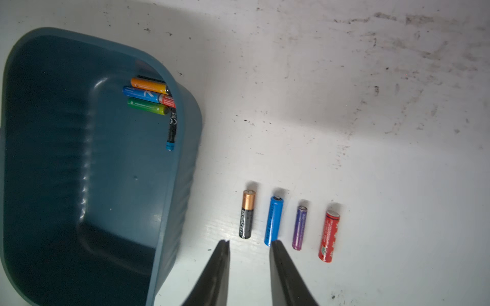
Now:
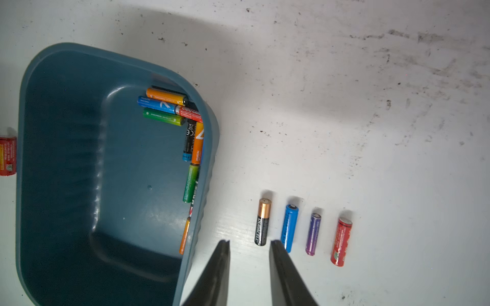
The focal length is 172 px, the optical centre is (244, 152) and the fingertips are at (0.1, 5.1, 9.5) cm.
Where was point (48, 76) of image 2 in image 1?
[32, 62]
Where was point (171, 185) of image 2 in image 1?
[156, 175]
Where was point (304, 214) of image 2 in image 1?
[290, 206]
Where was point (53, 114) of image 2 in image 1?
[37, 101]
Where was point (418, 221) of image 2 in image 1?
[411, 215]
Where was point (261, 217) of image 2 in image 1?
[245, 208]
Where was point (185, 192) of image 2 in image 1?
[168, 182]
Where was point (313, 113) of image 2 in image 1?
[298, 101]
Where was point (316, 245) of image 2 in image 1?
[303, 239]
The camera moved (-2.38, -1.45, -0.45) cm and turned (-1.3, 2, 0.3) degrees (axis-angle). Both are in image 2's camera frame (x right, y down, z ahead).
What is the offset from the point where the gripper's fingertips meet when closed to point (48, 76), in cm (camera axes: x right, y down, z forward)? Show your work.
In image 1: (32, 62)
Lens distortion: small
Without the rotation = (32, 62) rotated by (1.3, -2, -0.3) degrees = (13, 54)
Parallax in x = 13 - 48 = -35 px
Pixels from centre = 13 - 244 = -231 px
Depth = (focal length × move right - pixels from centre × move ahead) / parallax = (172 × (-2.38) - (-231) × (-0.45)) / (-35) = (-409.36 - 103.95) / (-35) = -513.31 / (-35) = 14.7 cm
Right of the camera ≈ -16.8 cm
Down from the camera ≈ -6.1 cm
Offset = (right, down, depth) - fingertips = (-16.8, -6.1, 14.7) - (0.1, 5.1, 9.5) = (-16.9, -11.2, 5.2) cm
Between the fingers? no
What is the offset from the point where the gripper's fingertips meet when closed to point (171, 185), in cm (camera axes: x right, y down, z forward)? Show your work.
In image 1: (156, 175)
Lens distortion: small
Without the rotation = (156, 175) rotated by (1.3, -2, -0.3) degrees = (149, 172)
Parallax in x = 149 - 171 = -22 px
Pixels from centre = 149 - 244 = -95 px
Depth = (focal length × move right - pixels from centre × move ahead) / parallax = (172 × (-2.38) - (-95) × (-0.45)) / (-22) = (-409.36 - 42.75) / (-22) = -452.11 / (-22) = 20.6 cm
Right of the camera ≈ -8.7 cm
Down from the camera ≈ 3.6 cm
Offset = (right, down, depth) - fingertips = (-8.7, 3.6, 20.6) - (0.1, 5.1, 9.5) = (-8.8, -1.5, 11.1) cm
Between the fingers? no
